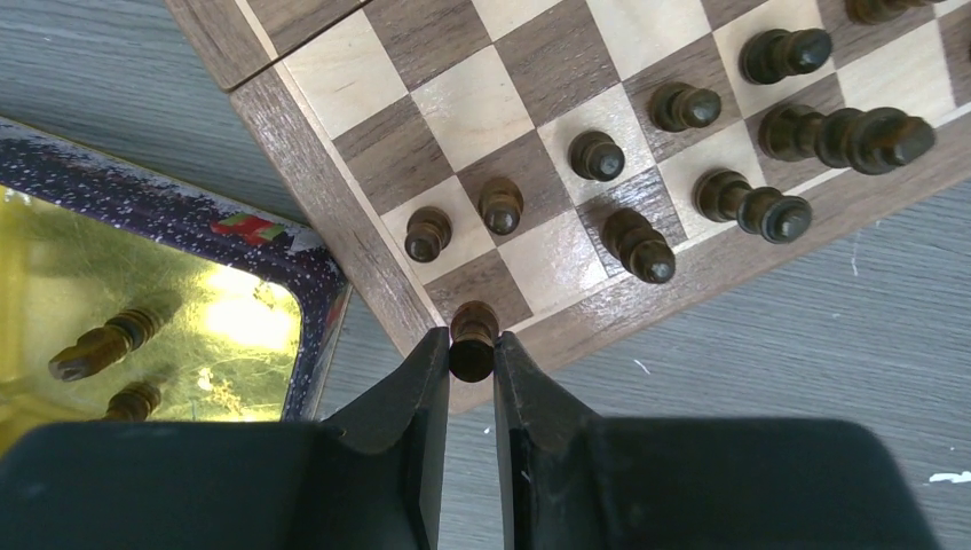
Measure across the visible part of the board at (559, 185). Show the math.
True size ≈ 22.7 cm
Endpoints: (286, 185), (952, 185)
Size in pixels = 952 − 286 = 666 px
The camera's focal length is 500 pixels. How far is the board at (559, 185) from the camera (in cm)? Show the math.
Distance from the camera = focal length × true size / size in pixels = 500 × 22.7 / 666 = 17.0 cm
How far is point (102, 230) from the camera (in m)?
0.195
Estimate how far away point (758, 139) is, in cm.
16.3
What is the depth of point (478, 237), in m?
0.175
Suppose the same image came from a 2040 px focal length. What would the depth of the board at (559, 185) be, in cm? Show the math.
Distance from the camera = focal length × true size / size in pixels = 2040 × 22.7 / 666 = 69.5 cm
